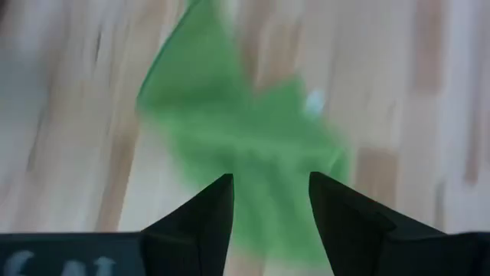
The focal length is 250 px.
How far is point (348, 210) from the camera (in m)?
0.071
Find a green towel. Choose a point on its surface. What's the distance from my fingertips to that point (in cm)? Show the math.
Where the fingertips would meet: at (270, 183), depth ≈ 11.0 cm
Green towel: at (240, 133), depth ≈ 29.8 cm
Ahead = object depth − fingertip depth = 29.8 − 11.0 = 18.8 cm
Right of the fingertips ≈ -1.8 cm
Down from the fingertips ≈ -2.7 cm
Straight-line distance = √(ahead² + right² + down²) = √(18.8² + (-1.8)² + (-2.7)²) = 19.1 cm
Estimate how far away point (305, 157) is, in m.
0.290
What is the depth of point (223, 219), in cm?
8.1
